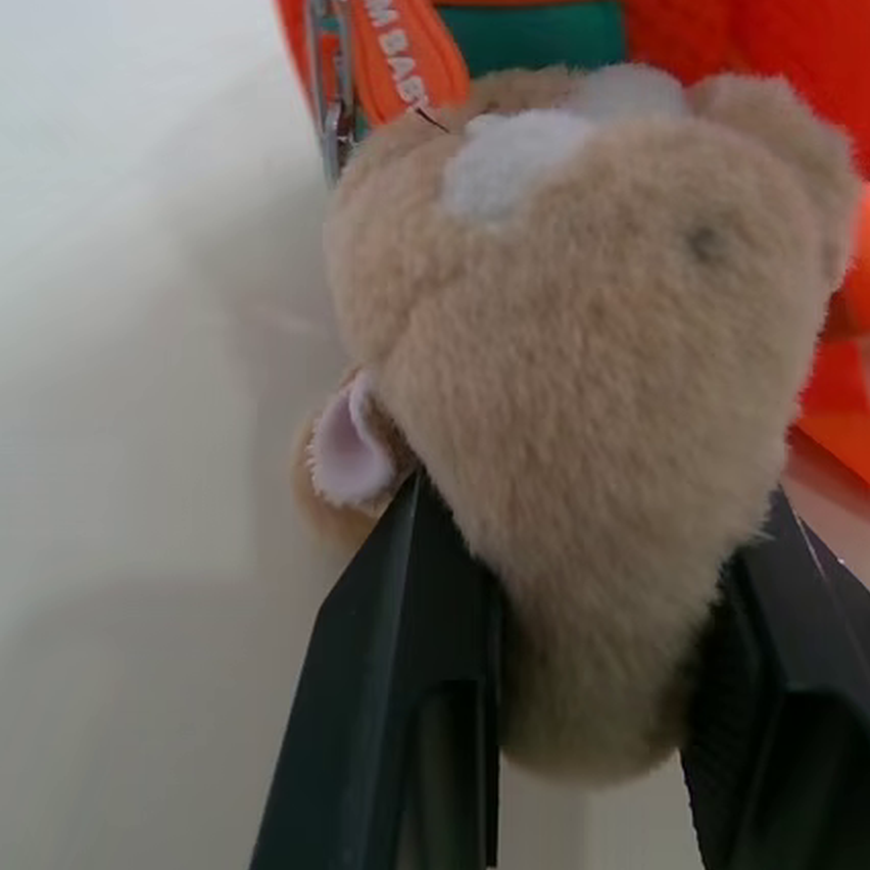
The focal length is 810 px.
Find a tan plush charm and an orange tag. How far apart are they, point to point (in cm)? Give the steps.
Tan plush charm: pixel (581, 387), depth ≈ 6.1 cm
Orange tag: pixel (391, 45), depth ≈ 9.3 cm
Difference across the image ≈ 4.4 cm
Depth difference = 9.3 − 6.1 = 3.2 cm
Straight-line distance = √(difference across the image² + depth difference²) = √(4.4² + 3.2²) = 5.4 cm
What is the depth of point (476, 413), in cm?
6.4
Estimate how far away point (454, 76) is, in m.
0.09
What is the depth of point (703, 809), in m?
0.07
